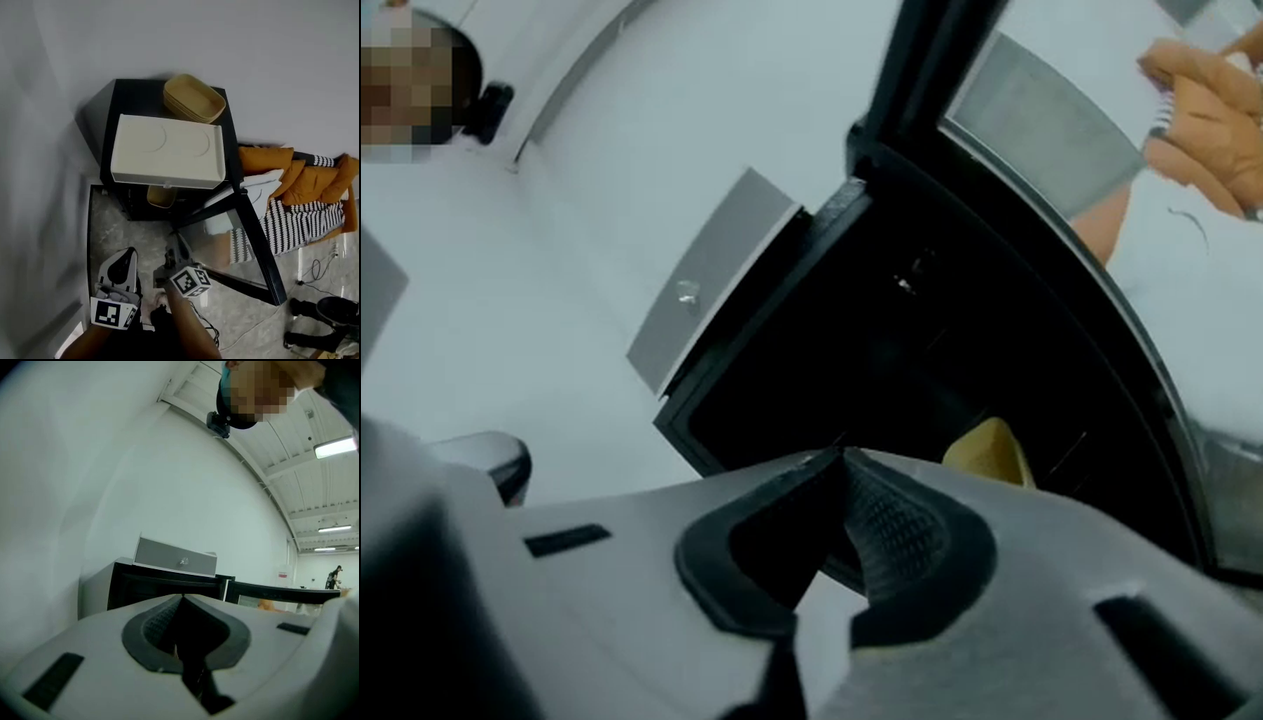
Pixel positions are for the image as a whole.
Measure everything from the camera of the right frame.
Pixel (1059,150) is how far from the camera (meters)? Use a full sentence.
From where the picture was taken, pixel (1059,150) is about 0.081 m away.

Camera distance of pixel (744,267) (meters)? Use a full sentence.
In camera coordinates, pixel (744,267) has a depth of 0.211 m.

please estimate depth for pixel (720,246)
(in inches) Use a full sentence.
The range from the camera to pixel (720,246) is 8.2 in.

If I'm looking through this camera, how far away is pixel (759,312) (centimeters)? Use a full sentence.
From where the picture was taken, pixel (759,312) is about 23.7 cm away.

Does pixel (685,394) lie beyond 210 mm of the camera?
Yes

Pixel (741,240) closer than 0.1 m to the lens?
No

